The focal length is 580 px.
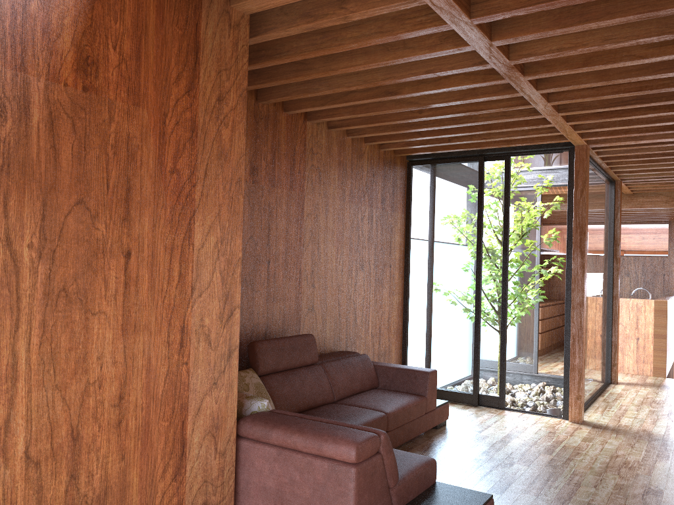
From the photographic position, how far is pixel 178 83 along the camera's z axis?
2.18 meters

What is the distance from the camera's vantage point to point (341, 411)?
145 inches

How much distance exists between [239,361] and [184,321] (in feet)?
5.11

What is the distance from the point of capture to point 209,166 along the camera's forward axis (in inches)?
91.4

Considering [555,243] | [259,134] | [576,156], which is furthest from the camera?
[555,243]

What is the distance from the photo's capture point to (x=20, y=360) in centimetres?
169

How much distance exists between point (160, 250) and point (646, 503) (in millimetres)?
2857

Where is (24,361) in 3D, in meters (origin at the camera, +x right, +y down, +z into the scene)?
(-0.94, 0.31, 1.71)

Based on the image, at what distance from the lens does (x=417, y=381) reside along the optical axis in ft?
14.2

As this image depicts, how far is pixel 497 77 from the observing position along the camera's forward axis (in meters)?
3.26

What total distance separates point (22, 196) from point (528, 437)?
12.5 ft

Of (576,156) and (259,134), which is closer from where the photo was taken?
(259,134)

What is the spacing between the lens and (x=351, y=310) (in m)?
4.86

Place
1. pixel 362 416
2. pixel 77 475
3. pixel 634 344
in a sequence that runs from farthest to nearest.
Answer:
pixel 634 344
pixel 362 416
pixel 77 475

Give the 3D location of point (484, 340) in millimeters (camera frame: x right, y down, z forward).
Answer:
(1258, 775, 5310)

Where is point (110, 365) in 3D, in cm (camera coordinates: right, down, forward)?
(-79, 37, 195)

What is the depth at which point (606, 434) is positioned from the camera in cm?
448

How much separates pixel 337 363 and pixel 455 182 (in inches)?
87.6

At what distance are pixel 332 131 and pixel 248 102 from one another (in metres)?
0.98

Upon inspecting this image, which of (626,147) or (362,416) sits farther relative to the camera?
(626,147)

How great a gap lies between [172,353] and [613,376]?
5.80 m

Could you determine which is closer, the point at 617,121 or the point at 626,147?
the point at 617,121

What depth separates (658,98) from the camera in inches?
141
